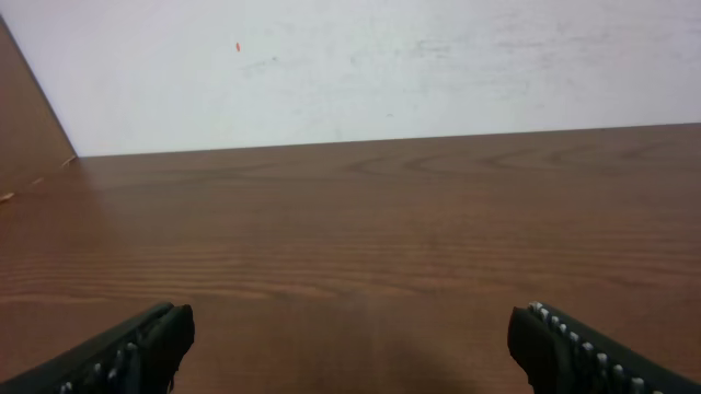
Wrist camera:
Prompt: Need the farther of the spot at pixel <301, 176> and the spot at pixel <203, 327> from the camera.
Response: The spot at pixel <301, 176>.

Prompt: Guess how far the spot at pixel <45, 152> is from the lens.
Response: 0.586m.

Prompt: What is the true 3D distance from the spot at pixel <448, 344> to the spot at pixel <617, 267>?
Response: 0.185m.

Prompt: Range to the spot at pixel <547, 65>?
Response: 0.531m.

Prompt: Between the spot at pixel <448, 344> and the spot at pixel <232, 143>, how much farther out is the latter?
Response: 0.347m.

